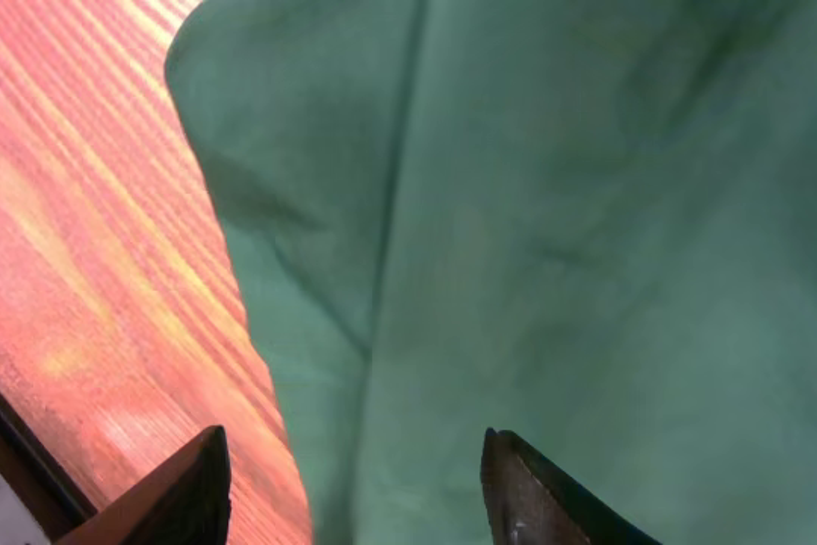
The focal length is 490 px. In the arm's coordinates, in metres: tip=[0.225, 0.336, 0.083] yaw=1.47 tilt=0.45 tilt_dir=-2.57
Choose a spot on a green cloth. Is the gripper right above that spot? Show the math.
Green cloth: at (531, 183)
Spot straight below the gripper: (440, 345)
Error right in the image ~ 0.030 m
Error up in the image ~ 0.059 m
Image right, in the arm's axes = (cos(yaw), sin(yaw)) = (cos(1.47), sin(1.47)) = (0.101, 0.995)
Image up, in the arm's axes = (-sin(yaw), cos(yaw)) = (-0.995, 0.101)
Move = error right * image right + error up * image up = 0.030 * (0.101, 0.995) + 0.059 * (-0.995, 0.101) = (-0.056, 0.036) m
New position = tip + move = (0.225, 0.336) + (-0.056, 0.036) = (0.169, 0.372) m
Distance to move = sqrt((-0.056)**2 + 0.036**2) = 0.067 m
Lined up (within 0.02 m)? 0.067 >= 0.02, so no
